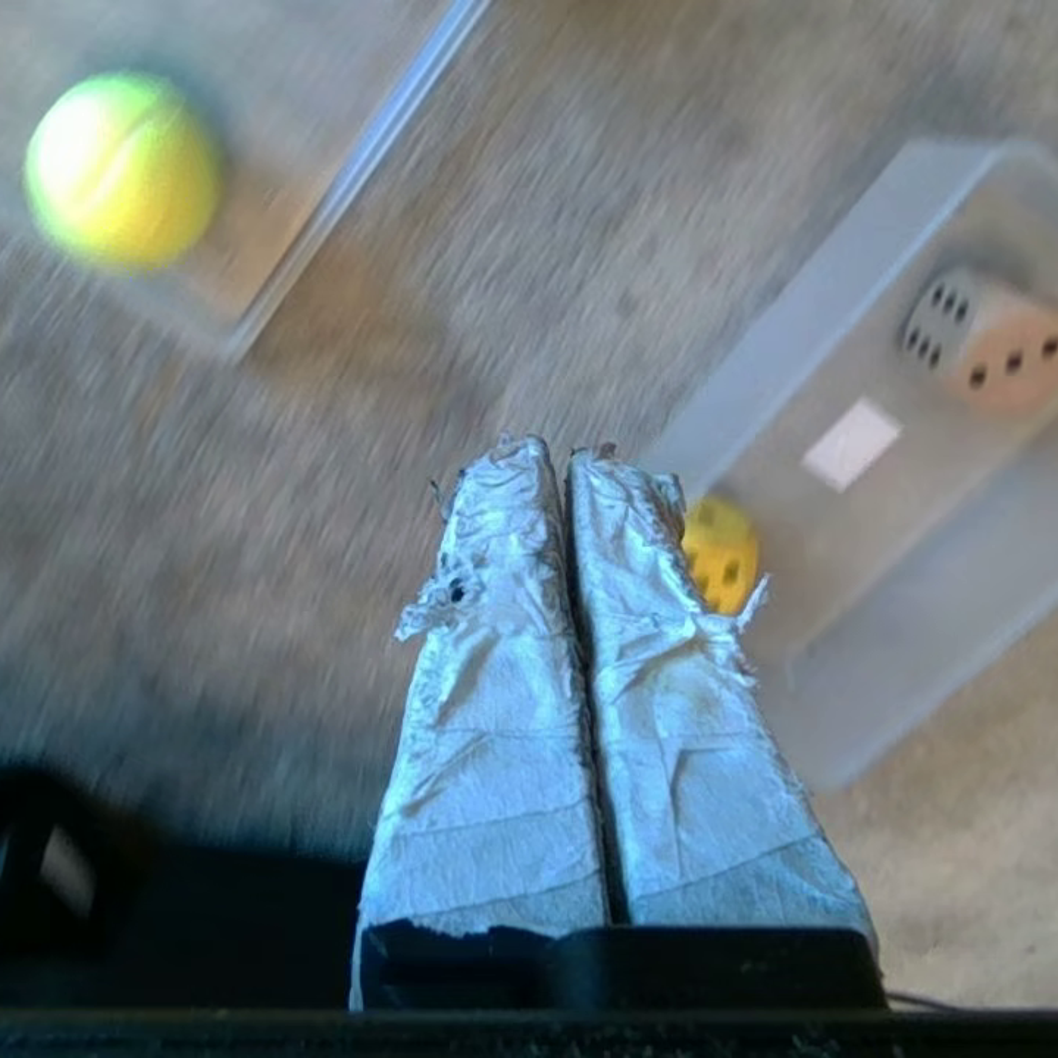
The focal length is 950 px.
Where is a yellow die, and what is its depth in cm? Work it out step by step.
Pixel: (717, 531)
Opposite edges: (706, 497), (739, 610)
Apparent size = sqrt((739 - 706)**2 + (610 - 497)**2) = 118 px
Physical size ~ 5.6 cm
Distance from the camera = focal length * physical size / apparent size = 950 * 5.6 / 118 = 45.1 cm
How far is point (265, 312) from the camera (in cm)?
42.3
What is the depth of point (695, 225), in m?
0.412
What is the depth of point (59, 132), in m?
0.337
